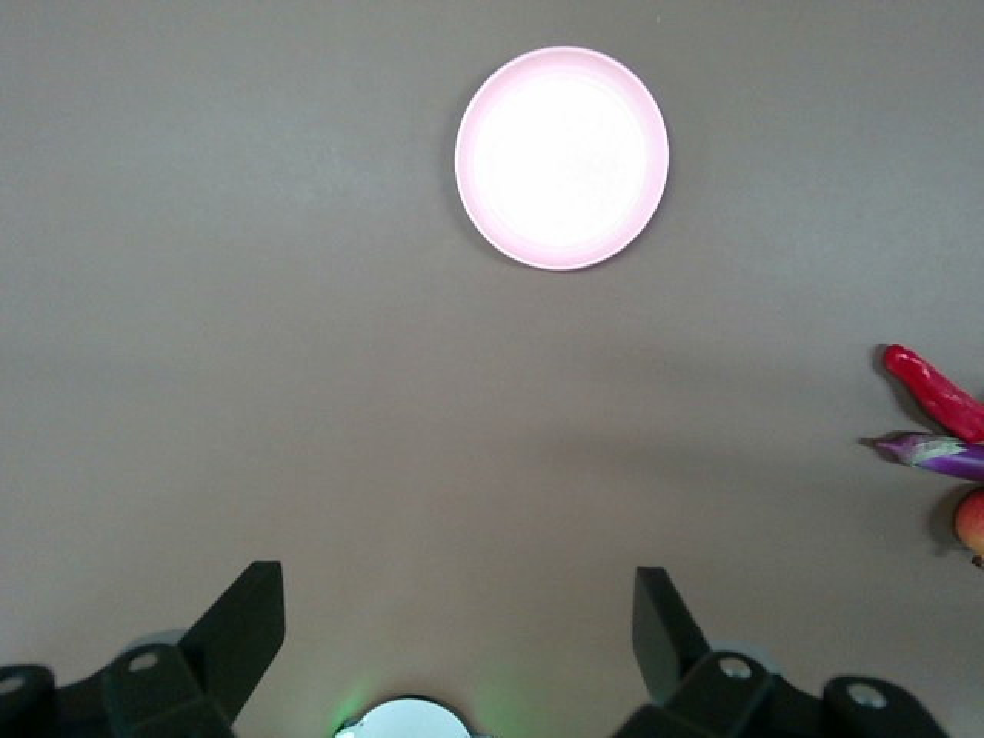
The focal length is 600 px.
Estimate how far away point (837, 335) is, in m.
0.60
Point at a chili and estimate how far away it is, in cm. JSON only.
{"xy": [938, 392], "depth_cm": 58.7}
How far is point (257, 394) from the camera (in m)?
0.63
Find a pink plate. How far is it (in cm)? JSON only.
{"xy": [563, 157], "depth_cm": 57.2}
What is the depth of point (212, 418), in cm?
63.8
